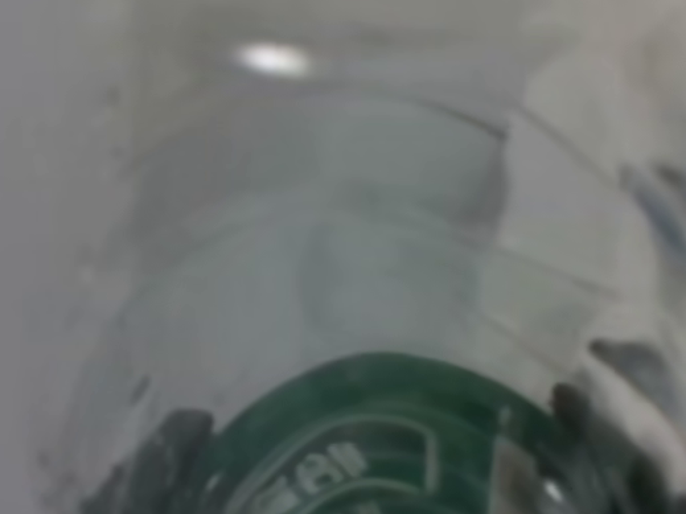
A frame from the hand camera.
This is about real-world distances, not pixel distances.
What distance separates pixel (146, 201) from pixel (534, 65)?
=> roughly 17.7 cm
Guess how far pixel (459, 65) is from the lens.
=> Looks like 34.9 cm.
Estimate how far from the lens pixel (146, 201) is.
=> About 33.6 cm.
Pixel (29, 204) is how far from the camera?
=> The depth is 32.9 cm.
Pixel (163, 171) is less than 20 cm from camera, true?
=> no
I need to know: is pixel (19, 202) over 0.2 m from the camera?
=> yes
